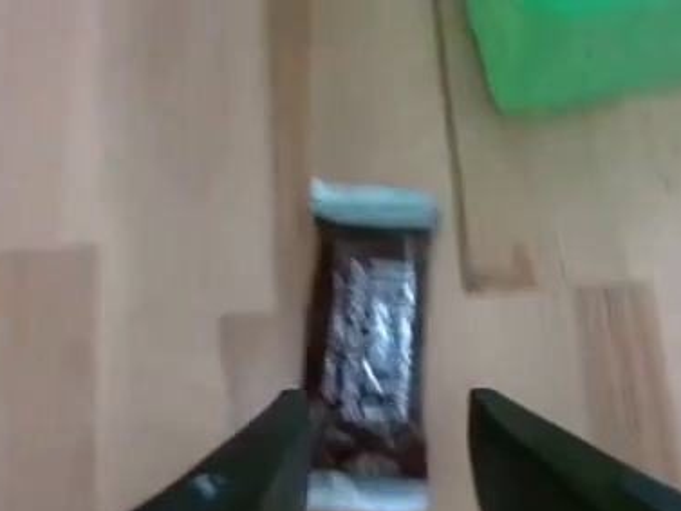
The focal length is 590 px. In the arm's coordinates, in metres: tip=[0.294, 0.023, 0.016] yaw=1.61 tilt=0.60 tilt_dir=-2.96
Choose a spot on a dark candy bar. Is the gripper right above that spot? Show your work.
Dark candy bar: at (367, 378)
Going straight down, the gripper lands at: (404, 428)
Offset right in the picture ≈ -0.008 m
Offset up in the picture ≈ 0.010 m
Picture right, in the arm's axes = (cos(yaw), sin(yaw)) = (cos(1.61), sin(1.61)) = (-0.039, 0.999)
Picture up, in the arm's axes = (-sin(yaw), cos(yaw)) = (-0.999, -0.039)
Move = offset right × picture right + offset up × picture up = -0.008 × (-0.039, 0.999) + 0.010 × (-0.999, -0.039) = (-0.010, -0.008) m
Target = tip + move = (0.294, 0.023) + (-0.010, -0.008) = (0.284, 0.015) m
Distance to move = √((-0.010)² + (-0.008)²) = 0.013 m
Lined up (within 0.02 m)? 0.013 < 0.02, so yes
